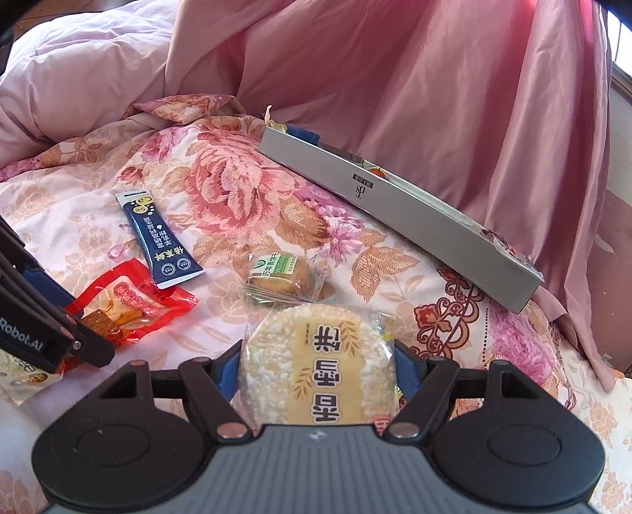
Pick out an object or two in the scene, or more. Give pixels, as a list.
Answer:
- pink quilt (79, 79)

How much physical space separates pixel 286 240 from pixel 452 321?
6.53 inches

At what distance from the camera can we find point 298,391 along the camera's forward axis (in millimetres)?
105

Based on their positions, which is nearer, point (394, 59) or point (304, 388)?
point (304, 388)

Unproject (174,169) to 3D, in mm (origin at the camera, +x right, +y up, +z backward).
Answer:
(-177, 131, -314)

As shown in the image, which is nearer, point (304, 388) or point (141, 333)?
point (304, 388)

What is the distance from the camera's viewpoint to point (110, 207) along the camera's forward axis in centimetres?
25.6

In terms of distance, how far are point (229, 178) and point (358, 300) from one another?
0.623 feet

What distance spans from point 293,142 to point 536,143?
36.2 cm

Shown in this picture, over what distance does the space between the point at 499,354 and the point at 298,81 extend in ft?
1.813

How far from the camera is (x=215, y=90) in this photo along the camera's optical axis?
1.367 feet

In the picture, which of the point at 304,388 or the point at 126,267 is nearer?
the point at 304,388

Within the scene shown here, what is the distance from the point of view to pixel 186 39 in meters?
0.318

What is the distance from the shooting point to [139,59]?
307 millimetres

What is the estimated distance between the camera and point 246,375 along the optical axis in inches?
4.29

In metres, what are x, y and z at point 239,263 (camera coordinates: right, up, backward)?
(-0.072, 0.011, -0.262)

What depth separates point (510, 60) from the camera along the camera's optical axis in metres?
0.317

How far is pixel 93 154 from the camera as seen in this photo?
32.7 cm
